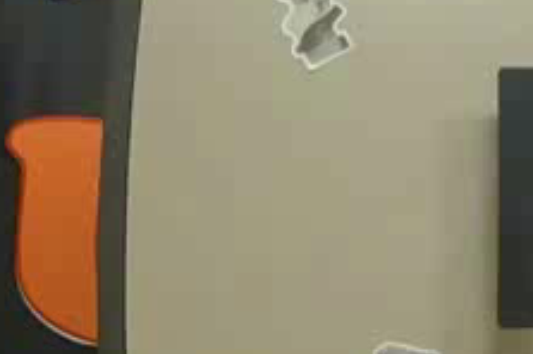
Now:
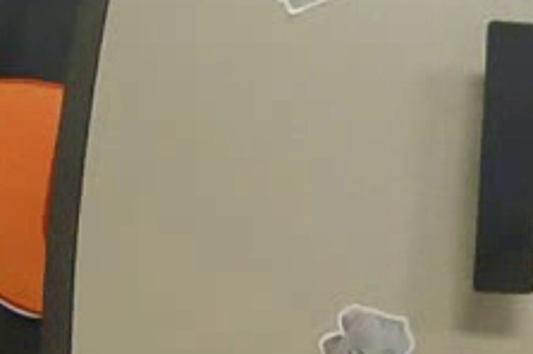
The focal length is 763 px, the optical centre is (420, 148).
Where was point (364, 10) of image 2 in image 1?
[380, 60]
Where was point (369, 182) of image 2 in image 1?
[395, 226]
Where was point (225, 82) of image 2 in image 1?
[252, 138]
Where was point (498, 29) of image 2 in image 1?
[508, 75]
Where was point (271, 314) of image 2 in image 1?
[311, 353]
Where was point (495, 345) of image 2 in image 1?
out of view
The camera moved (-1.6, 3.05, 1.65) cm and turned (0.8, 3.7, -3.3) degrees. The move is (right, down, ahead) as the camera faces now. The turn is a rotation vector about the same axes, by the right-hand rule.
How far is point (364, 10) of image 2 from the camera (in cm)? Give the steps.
Match in image 1: (380, 60)
Lens distortion: too large to triangulate
Depth ≈ 38.5 cm
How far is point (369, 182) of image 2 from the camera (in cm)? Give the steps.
Match in image 1: (395, 226)
Lens distortion: too large to triangulate
Depth ≈ 37.5 cm
